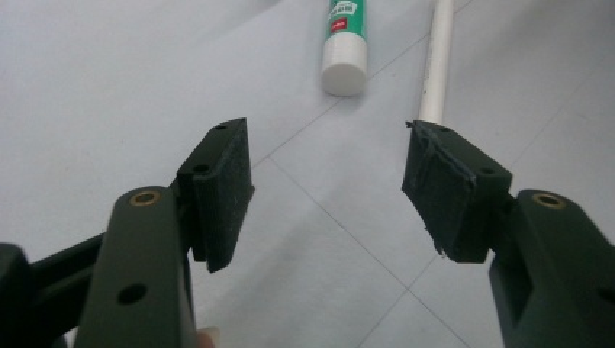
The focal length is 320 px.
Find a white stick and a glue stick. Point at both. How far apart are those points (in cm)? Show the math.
White stick: at (437, 68), depth ≈ 18.3 cm
Glue stick: at (344, 52), depth ≈ 17.0 cm
Offset in the image plane ≈ 5.6 cm
Depth offset = 18.3 − 17.0 = 1.3 cm
Straight-line distance = √(offset in the image plane² + depth offset²) = √(5.6² + 1.3²) = 5.7 cm
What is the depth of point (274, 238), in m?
0.14
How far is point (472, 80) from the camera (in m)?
0.19
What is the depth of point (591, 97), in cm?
18.1
